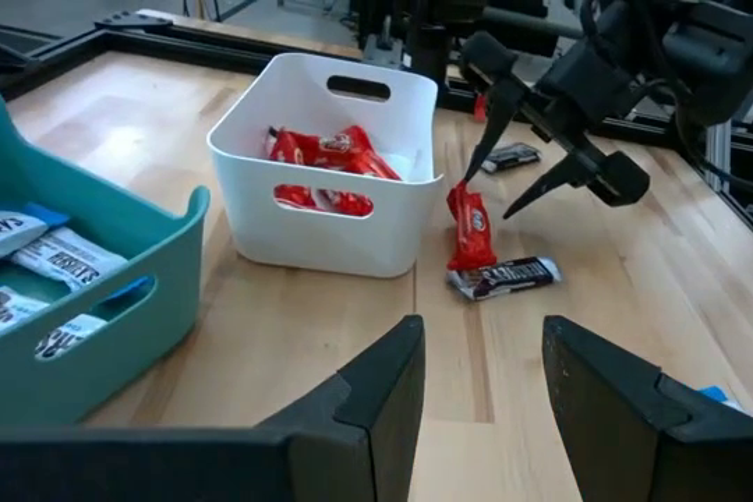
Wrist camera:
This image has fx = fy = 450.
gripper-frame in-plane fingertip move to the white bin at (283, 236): Left: 11.0 cm; down: 2.9 cm.
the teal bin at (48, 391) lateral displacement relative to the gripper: Left: 15.9 cm.
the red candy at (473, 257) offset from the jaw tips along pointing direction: 21.0 cm.
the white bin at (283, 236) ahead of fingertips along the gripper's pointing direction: 16.8 cm.
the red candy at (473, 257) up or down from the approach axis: Down.
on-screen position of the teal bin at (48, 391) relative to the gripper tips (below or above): Below.
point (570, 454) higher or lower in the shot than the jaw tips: Lower.
